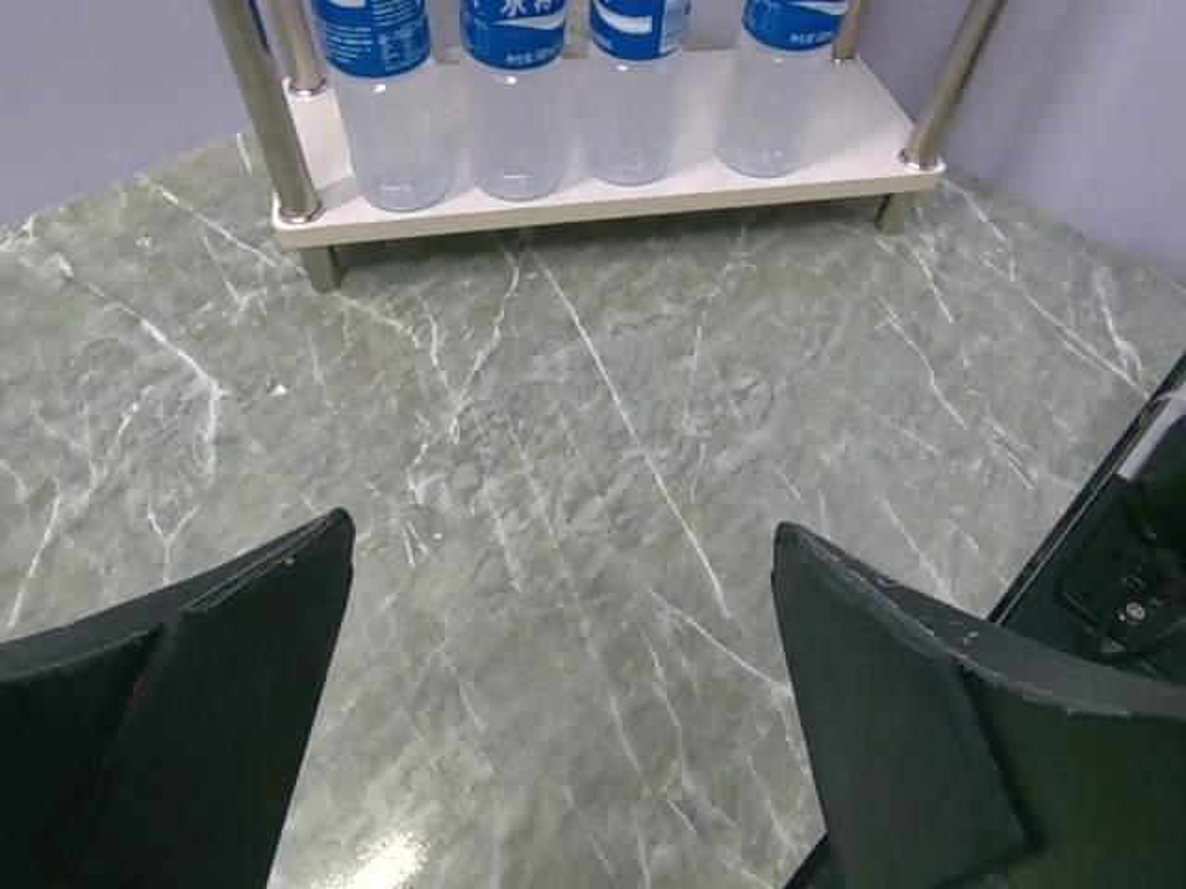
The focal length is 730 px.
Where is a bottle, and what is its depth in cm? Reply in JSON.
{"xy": [377, 41], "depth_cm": 40.2}
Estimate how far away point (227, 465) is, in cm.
45.0
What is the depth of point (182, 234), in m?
0.569
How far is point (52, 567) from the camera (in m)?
0.407
